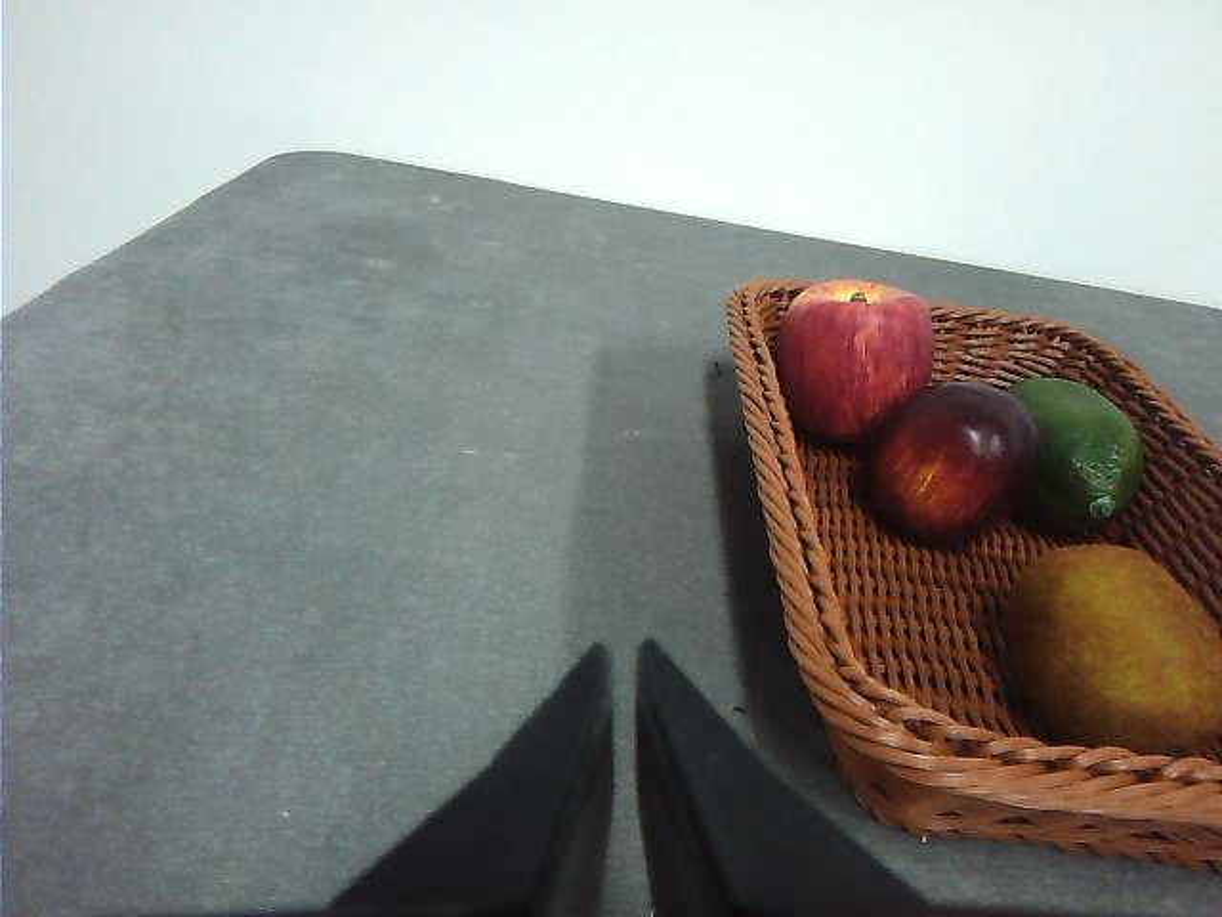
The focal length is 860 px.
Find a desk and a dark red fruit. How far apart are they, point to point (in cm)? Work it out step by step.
Desk: pixel (344, 478), depth ≈ 34.1 cm
Dark red fruit: pixel (951, 455), depth ≈ 32.1 cm
Difference in the image plane ≈ 23.1 cm
Depth difference = 34.1 - 32.1 = 2.0 cm
Total distance = √(difference in the image plane² + depth difference²) = √(23.1² + 2.0²) = 23.2 cm
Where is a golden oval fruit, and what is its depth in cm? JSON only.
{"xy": [1114, 644], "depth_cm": 24.5}
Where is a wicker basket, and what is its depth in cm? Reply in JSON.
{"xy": [823, 572], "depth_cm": 23.6}
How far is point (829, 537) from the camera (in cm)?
34.1
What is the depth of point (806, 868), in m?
0.071
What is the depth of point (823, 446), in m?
0.400
